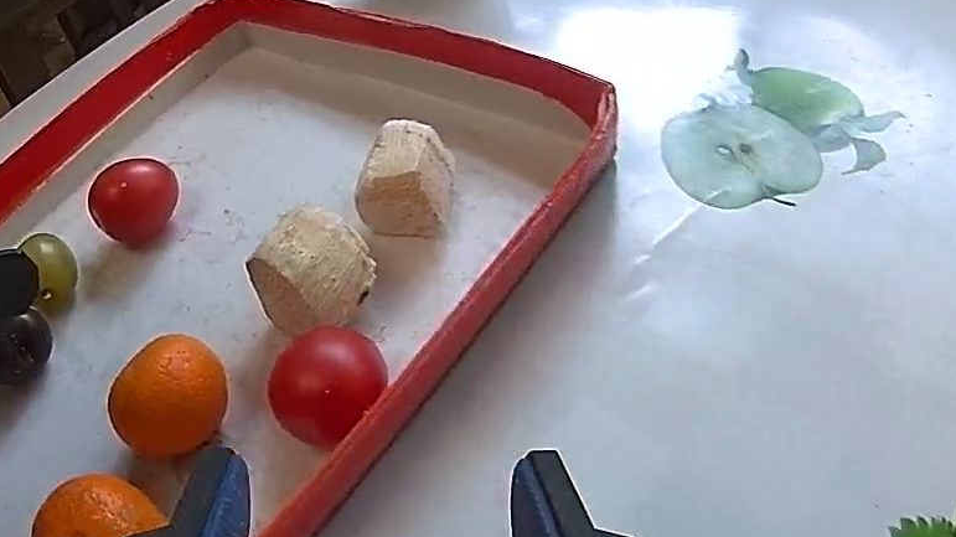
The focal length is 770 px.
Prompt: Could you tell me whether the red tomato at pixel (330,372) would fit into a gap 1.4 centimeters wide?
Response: No

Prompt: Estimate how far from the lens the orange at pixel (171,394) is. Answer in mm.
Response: That's 196 millimeters.

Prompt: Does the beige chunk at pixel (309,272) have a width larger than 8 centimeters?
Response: No

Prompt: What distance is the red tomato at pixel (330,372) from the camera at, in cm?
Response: It's about 19.2 centimeters away.

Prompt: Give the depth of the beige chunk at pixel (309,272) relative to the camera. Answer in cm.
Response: The beige chunk at pixel (309,272) sits about 21.1 centimeters away.

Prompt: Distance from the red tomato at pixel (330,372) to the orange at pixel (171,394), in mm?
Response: Around 43 millimeters.

